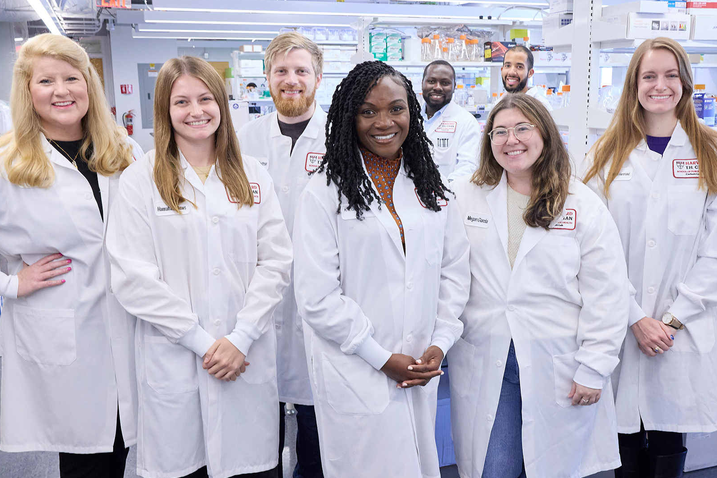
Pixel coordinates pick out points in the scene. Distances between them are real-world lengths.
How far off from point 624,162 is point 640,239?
24cm

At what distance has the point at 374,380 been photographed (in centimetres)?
184

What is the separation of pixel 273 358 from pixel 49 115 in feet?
2.90

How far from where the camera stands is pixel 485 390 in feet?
6.53

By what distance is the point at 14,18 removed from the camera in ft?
39.7

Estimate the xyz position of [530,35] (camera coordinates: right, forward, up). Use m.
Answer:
(2.09, 8.71, 2.46)

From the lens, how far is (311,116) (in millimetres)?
2647

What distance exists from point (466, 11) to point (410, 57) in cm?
288

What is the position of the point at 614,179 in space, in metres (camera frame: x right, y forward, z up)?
(0.76, 2.13, 0.18)

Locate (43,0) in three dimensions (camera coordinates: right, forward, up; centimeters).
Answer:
(-312, 751, 237)

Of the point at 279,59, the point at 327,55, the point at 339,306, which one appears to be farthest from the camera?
the point at 327,55

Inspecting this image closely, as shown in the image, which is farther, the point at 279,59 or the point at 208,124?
the point at 279,59

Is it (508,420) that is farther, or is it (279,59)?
(279,59)

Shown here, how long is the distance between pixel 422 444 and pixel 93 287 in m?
0.99

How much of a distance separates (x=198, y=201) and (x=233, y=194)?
0.09 m

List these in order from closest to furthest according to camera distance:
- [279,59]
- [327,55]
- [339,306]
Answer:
[339,306] → [279,59] → [327,55]

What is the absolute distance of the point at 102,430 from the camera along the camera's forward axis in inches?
80.9

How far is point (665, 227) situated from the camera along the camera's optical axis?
2051mm

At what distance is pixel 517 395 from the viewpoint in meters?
2.02

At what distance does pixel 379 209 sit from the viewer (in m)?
1.84

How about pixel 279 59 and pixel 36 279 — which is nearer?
pixel 36 279

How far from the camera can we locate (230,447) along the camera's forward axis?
6.50 feet

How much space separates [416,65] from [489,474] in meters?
4.80
